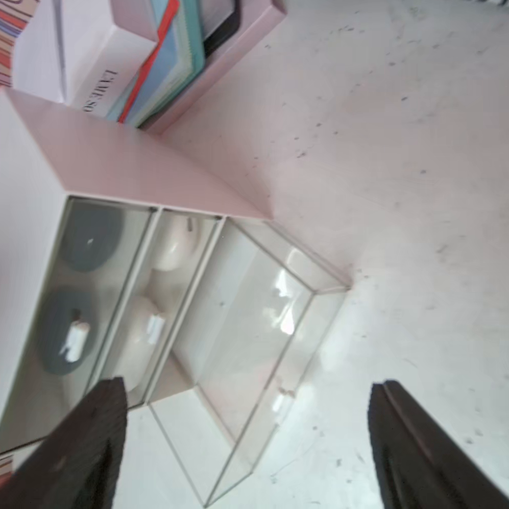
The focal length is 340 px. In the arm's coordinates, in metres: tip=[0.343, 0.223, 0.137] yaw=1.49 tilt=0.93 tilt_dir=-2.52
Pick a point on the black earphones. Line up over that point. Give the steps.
Black earphones: pixel (86, 240)
Spot straight below the gripper: (407, 343)
Error right in the picture ~ -0.111 m
Error up in the picture ~ 0.048 m
Picture right, in the arm's axes = (cos(yaw), sin(yaw)) = (cos(1.49), sin(1.49)) = (0.081, 0.997)
Picture up, in the arm's axes = (-sin(yaw), cos(yaw)) = (-0.997, 0.081)
Move = error right * picture right + error up * picture up = -0.111 * (0.081, 0.997) + 0.048 * (-0.997, 0.081) = (-0.057, -0.107) m
Target = tip + move = (0.343, 0.223) + (-0.057, -0.107) = (0.286, 0.116) m
Distance to move = sqrt((-0.057)**2 + (-0.107)**2) = 0.121 m
Lined up to begin with (within 0.02 m)? 0.121 >= 0.02, so no
